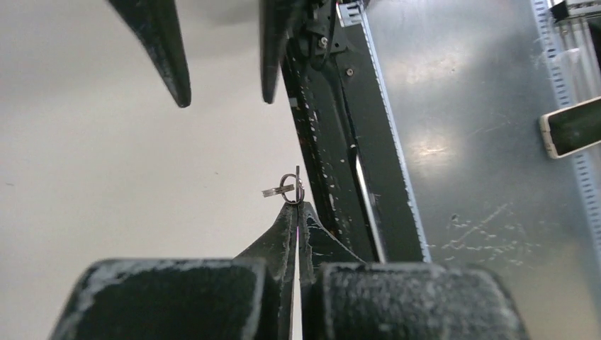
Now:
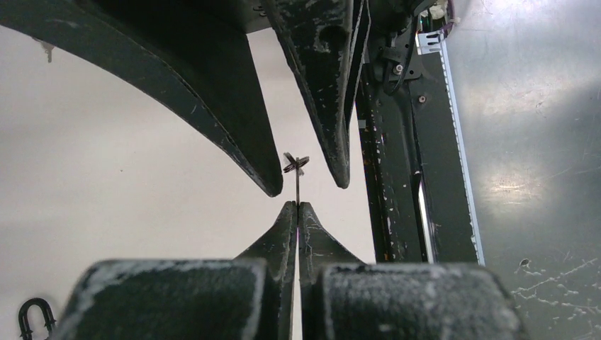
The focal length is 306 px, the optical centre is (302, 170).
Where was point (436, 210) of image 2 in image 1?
[374, 181]
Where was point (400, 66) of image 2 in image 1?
[325, 39]
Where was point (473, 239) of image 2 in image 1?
[409, 204]
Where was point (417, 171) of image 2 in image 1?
[352, 144]
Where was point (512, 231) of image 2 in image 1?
[441, 190]
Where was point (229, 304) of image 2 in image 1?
on the gripper
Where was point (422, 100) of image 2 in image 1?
[349, 73]
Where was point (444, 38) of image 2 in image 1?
[364, 9]
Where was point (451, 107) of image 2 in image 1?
[378, 78]
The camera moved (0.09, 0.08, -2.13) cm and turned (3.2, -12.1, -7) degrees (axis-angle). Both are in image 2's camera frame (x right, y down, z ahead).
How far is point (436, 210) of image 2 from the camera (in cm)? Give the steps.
In image 1: (374, 181)
Lens distortion: small
Corrected for the turn = (374, 181) rotated by (-3.2, 12.1, 7) degrees = (444, 213)
Disparity in x = 444 - 436 = 8 px, too small to triangulate
Estimated depth ≈ 42.9 cm
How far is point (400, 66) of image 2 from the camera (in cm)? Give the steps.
In image 1: (325, 39)
Lens distortion: small
Corrected for the turn = (325, 39) rotated by (-3.2, 12.1, 7) degrees = (406, 61)
Disparity in x = 406 - 400 = 6 px, too small to triangulate
Estimated depth ≈ 43.2 cm
